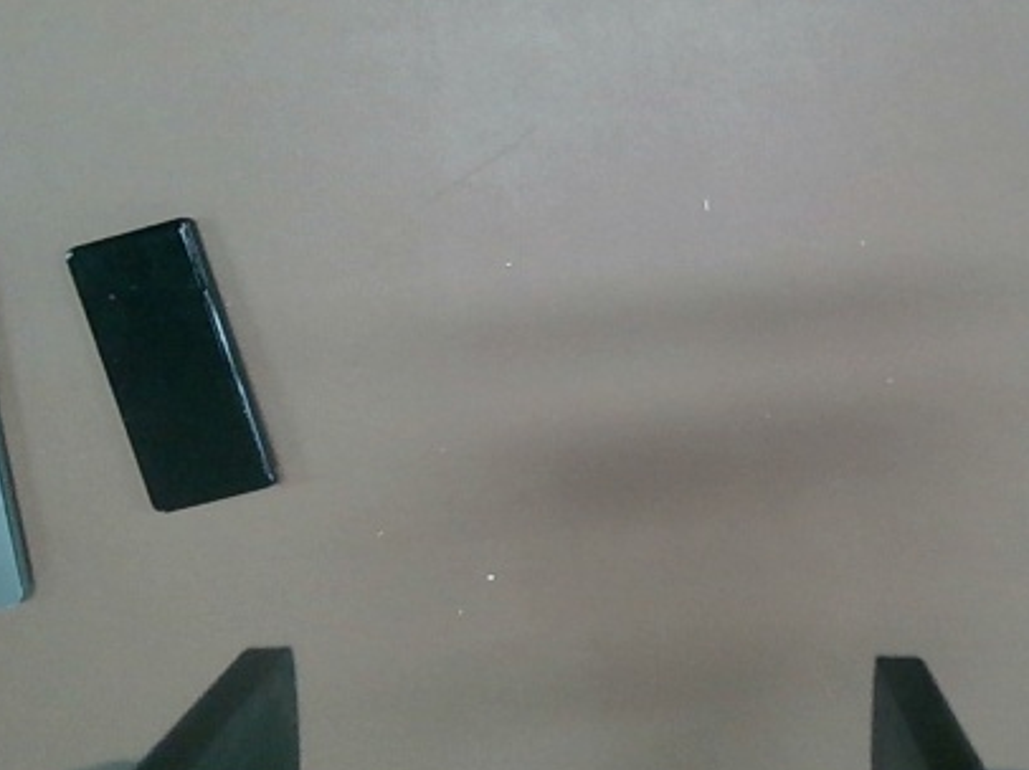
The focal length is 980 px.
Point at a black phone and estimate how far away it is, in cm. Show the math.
Location: (143, 279)
Opposite edges: (129, 234), (217, 499)
Size in the image = √((217 − 129)² + (499 − 234)²) = 279 px
Physical size ≈ 15.7 cm
Depth = focal length × physical size / size in the image = 980 × 15.7 / 279 = 55.1 cm
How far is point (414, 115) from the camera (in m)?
0.536
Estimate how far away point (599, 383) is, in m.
0.563
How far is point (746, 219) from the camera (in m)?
0.549
